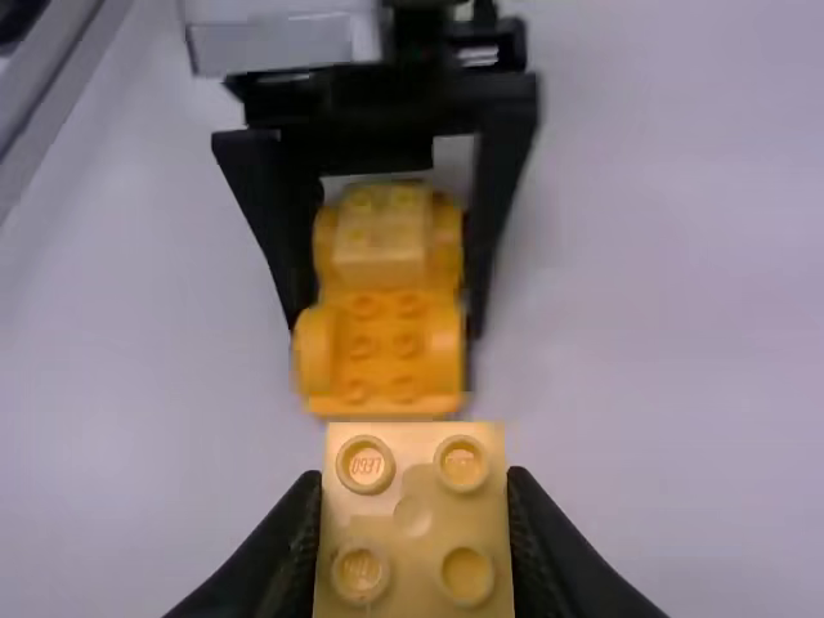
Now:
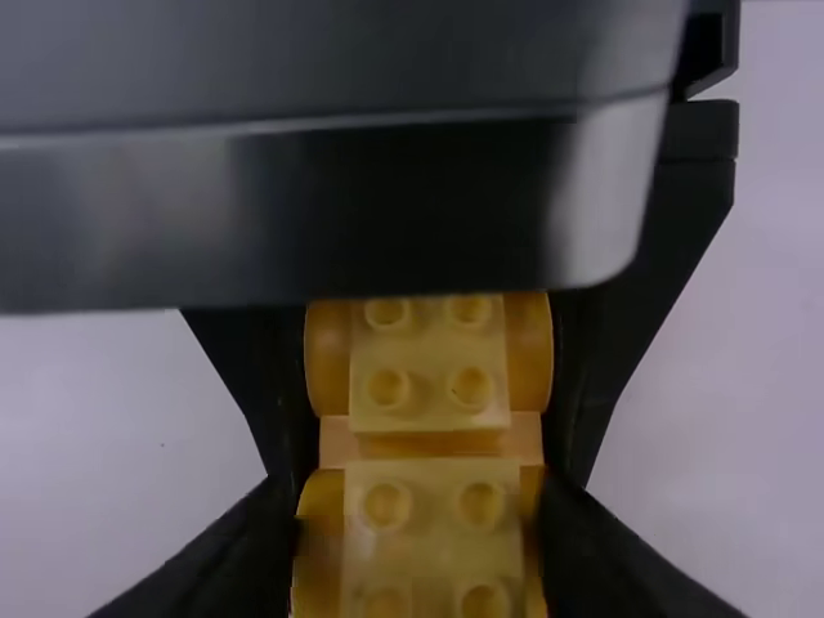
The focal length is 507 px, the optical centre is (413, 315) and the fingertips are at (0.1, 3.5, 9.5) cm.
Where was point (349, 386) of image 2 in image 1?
[336, 244]
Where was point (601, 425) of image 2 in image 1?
[482, 271]
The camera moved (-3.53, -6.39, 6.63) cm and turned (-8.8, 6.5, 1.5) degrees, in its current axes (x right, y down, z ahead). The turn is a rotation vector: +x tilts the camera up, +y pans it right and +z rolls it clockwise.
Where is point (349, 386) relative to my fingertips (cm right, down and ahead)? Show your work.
Same point in image 1: (336, 244)
Lens distortion: small
Corrected for the turn = (336, 244) rotated by (8.8, -6.5, -1.5) degrees = (269, 162)
Shift in y = 162 − 386 = -224 px
Pixels from centre = 162 − 315 = -153 px
Depth = (focal length × move down − pixels from centre × move ahead) / shift = (507 × (-6.39) − (-153) × 6.63) / (-224) = (-3239.73 − (-1014.39)) / (-224) = -2225.34 / (-224) = 9.9 cm
Right of the camera = (x − centre x) × depth / focal length = (349 − 413) × 9.9 / 507 = -1.2 cm
Down from the camera = (y − centre y) × depth / focal length = (386 − 315) × 9.9 / 507 = 1.4 cm
From the fingertips = (right, down, depth) − fingertips = (-1.2, 1.4, 9.9) − (0.1, 3.5, 9.5) = (-1.3, -2.1, 0.4) cm
Between the fingers? maybe
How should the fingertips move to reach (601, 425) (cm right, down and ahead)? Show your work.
Same point in image 1: (482, 271)
Lens distortion: small
Corrected for the turn = (482, 271) rotated by (8.8, -6.5, -1.5) degrees = (423, 190)
Shift in y = 190 − 425 = -235 px
Pixels from centre = 190 − 315 = -125 px
Depth = (focal length × move down − pixels from centre × move ahead) / shift = (507 × (-6.39) − (-125) × 6.63) / (-235) = (-3239.73 − (-828.75)) / (-235) = -2410.98 / (-235) = 10.3 cm
Right of the camera = (x − centre x) × depth / focal length = (601 − 413) × 10.3 / 507 = 3.8 cm
Down from the camera = (y − centre y) × depth / focal length = (425 − 315) × 10.3 / 507 = 2.2 cm
From the fingertips = (right, down, depth) − fingertips = (3.8, 2.2, 10.3) − (0.1, 3.5, 9.5) = (3.7, -1.3, 0.8) cm
Between the fingers? maybe
